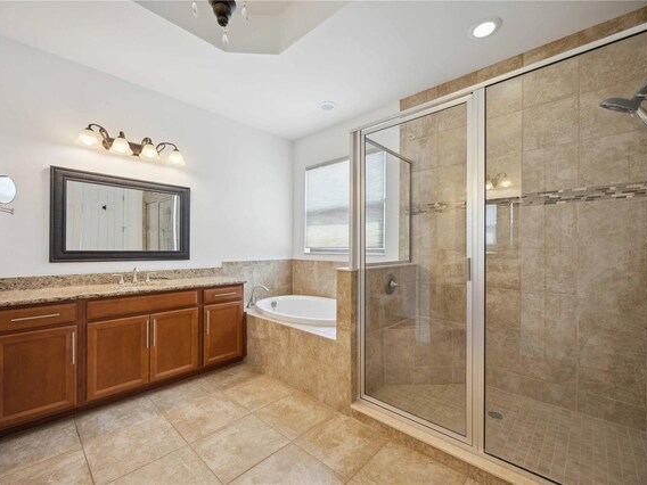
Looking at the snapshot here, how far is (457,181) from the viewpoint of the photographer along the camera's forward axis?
2.05 metres

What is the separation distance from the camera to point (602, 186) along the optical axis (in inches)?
73.9

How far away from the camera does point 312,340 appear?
232cm

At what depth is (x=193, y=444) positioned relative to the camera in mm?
1753

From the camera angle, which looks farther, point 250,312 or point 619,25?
point 250,312

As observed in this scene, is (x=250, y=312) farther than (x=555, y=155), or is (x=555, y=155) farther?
(x=250, y=312)

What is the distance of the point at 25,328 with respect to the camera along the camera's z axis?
1.82m

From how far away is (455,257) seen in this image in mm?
2022

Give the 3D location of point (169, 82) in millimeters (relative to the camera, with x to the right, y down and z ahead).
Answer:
(-1393, -1447, 2660)

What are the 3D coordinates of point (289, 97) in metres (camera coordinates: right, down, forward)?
(-0.33, -1.42, 2.87)

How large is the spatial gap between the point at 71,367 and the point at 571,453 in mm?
3075

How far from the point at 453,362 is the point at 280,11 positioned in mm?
2761

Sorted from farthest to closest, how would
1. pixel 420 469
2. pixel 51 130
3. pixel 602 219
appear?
1. pixel 51 130
2. pixel 602 219
3. pixel 420 469

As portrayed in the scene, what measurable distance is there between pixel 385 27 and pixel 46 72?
2586 millimetres

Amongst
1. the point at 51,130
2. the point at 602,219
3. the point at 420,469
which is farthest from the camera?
the point at 51,130

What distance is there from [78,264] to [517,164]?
354 cm

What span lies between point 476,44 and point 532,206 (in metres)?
1.25

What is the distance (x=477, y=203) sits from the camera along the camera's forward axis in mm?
1663

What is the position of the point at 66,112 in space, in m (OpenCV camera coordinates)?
(-2.07, -1.05, 2.38)

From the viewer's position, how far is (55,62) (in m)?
2.32

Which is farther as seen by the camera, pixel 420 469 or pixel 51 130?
pixel 51 130

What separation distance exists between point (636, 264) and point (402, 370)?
63.6 inches

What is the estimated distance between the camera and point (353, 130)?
2.20 m
